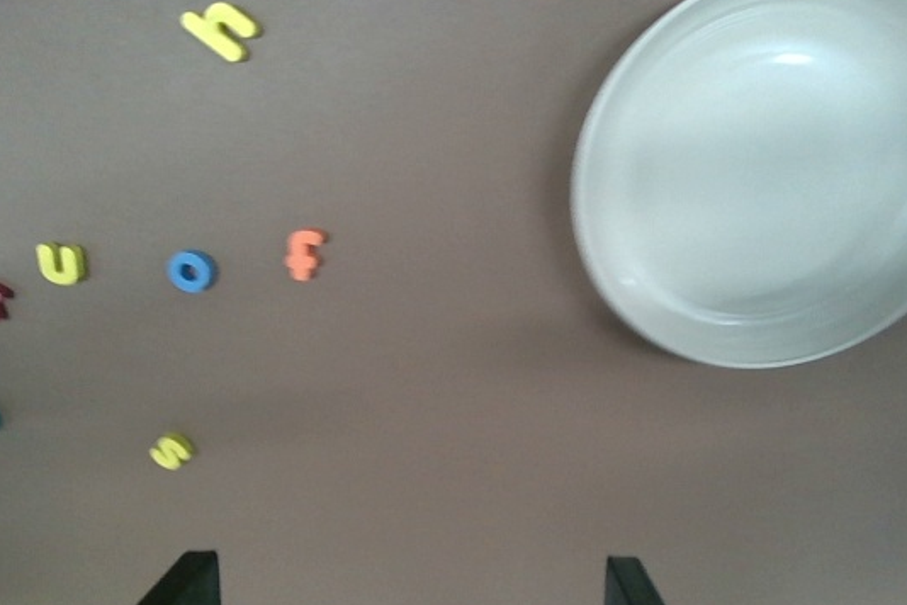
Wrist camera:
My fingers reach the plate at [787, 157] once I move 7 in right, 5 in up and 7 in forward.
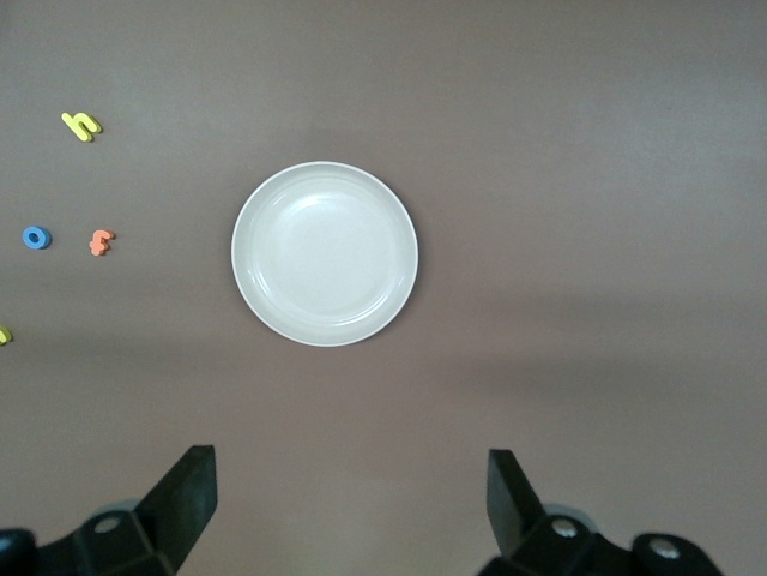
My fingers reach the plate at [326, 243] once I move 2 in left, 3 in up and 14 in forward.
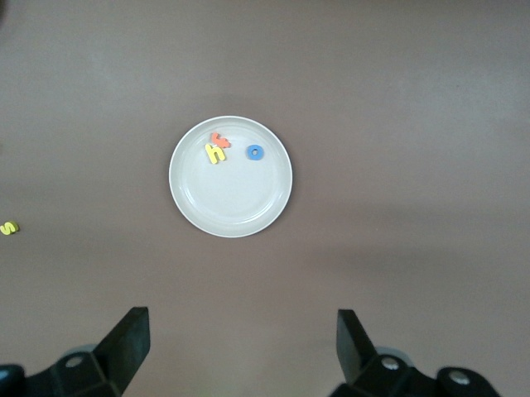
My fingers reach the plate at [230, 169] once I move 2 in left, 3 in up and 15 in forward.
